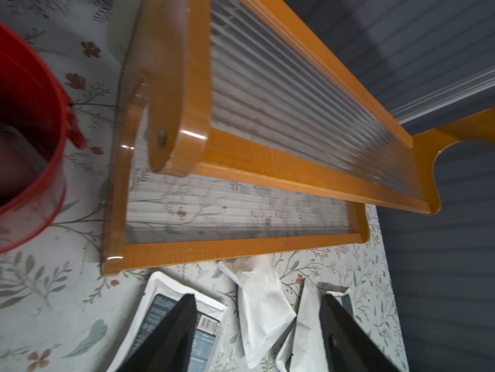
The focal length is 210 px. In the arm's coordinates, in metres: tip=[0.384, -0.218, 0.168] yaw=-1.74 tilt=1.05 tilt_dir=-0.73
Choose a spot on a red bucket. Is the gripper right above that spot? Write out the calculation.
Red bucket: pixel (10, 87)
Where the gripper would land: (151, 287)
Error right in the image: about -0.112 m
Error up in the image: about 0.104 m
Image right, in the arm's axes = (cos(yaw), sin(yaw)) = (cos(-1.74), sin(-1.74)) = (-0.168, -0.986)
Image up, in the arm's axes = (-sin(yaw), cos(yaw)) = (0.986, -0.168)
Move = error right * image right + error up * image up = -0.112 * (-0.168, -0.986) + 0.104 * (0.986, -0.168) = (0.121, 0.093) m
Goal = tip + move = (0.384, -0.218) + (0.121, 0.093) = (0.505, -0.125) m
Length of the move = sqrt(0.121^2 + 0.093^2) = 0.153 m
Lined up (within 0.02 m)? 0.153 >= 0.02, so no
